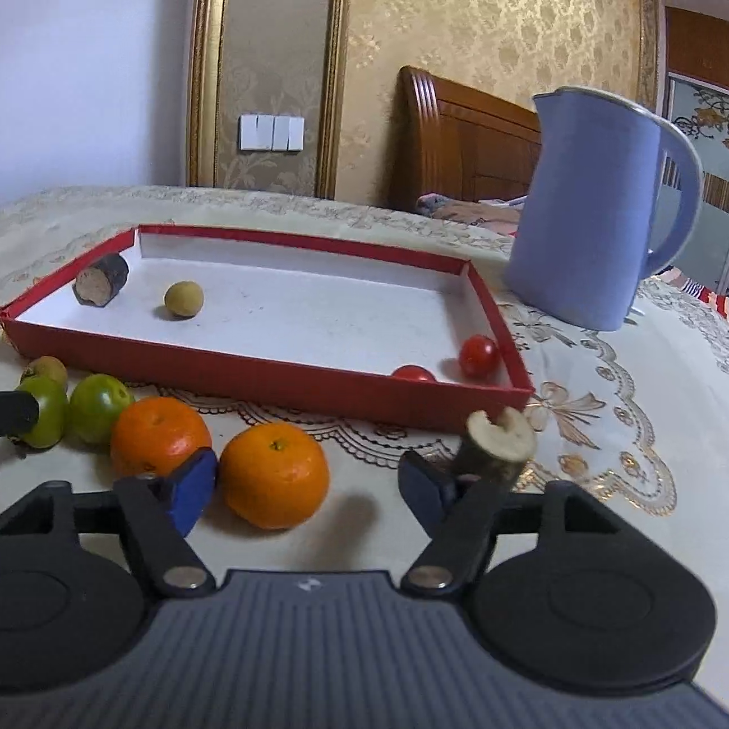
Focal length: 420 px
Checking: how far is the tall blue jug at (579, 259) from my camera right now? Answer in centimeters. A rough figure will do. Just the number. 33
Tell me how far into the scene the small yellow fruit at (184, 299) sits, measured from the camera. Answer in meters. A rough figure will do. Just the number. 0.28
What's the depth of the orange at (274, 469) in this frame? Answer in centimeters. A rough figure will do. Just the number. 14
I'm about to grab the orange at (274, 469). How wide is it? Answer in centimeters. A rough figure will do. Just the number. 4
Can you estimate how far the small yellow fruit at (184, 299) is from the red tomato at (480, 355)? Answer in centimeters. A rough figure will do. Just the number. 20
